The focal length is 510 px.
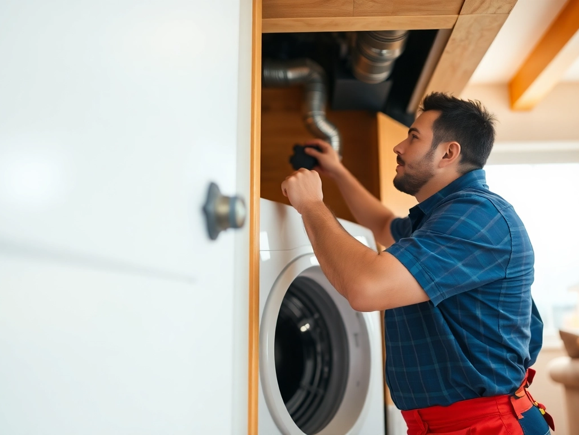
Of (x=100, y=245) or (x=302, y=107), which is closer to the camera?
(x=100, y=245)

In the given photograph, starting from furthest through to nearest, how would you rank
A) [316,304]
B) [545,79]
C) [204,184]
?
[545,79] > [316,304] > [204,184]

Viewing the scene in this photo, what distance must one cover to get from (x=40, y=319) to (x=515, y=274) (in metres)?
1.08

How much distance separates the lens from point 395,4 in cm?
143

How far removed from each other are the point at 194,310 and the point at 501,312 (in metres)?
0.83

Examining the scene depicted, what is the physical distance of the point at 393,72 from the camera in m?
2.52

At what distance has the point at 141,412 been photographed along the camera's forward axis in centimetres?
43

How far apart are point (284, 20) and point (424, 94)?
40.6 inches

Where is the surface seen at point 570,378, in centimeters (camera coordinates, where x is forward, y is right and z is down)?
(295, 167, 96)

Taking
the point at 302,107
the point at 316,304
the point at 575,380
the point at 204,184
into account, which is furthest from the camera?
the point at 575,380

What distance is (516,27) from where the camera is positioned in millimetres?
3161

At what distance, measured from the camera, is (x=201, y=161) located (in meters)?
0.59

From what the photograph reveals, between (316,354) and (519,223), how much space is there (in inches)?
26.6

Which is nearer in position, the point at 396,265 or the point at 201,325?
the point at 201,325

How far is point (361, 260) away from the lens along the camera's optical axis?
3.40 feet

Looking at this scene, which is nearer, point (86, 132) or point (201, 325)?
point (86, 132)

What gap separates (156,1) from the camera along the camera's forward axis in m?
0.50

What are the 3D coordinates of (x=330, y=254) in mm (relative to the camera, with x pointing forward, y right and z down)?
(1092, 88, 79)

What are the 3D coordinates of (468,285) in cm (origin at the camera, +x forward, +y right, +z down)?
(107, 38, 14)

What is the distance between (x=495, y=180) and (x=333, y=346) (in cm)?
318

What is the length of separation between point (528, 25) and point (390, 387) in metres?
2.77

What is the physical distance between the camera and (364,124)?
103 inches

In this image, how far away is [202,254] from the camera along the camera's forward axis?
1.94 ft
